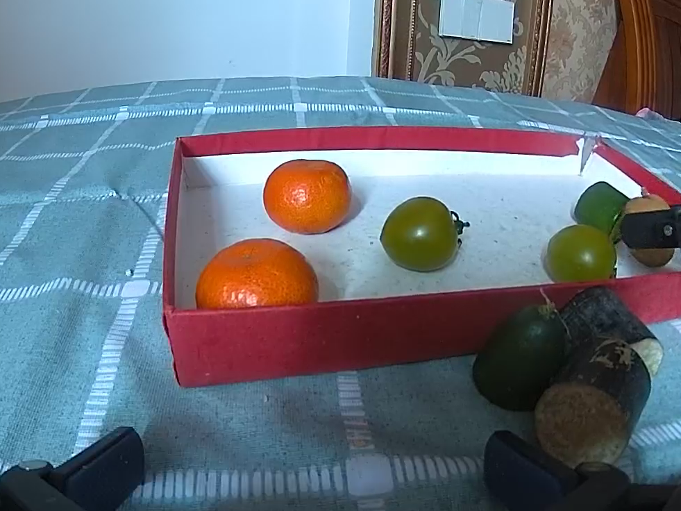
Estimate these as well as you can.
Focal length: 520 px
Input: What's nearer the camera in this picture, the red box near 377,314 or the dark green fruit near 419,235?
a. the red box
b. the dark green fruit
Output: a
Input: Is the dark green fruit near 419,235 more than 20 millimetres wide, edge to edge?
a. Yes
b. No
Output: a
